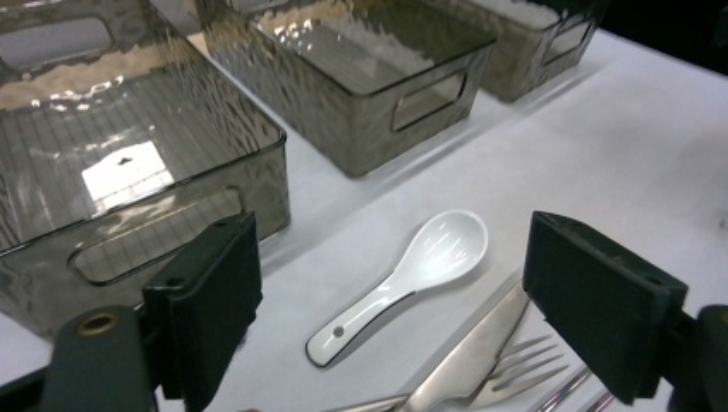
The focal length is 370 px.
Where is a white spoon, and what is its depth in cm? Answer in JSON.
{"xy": [411, 278], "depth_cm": 23.5}
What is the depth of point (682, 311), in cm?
6.4
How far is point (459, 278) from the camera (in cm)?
24.2
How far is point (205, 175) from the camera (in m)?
0.183
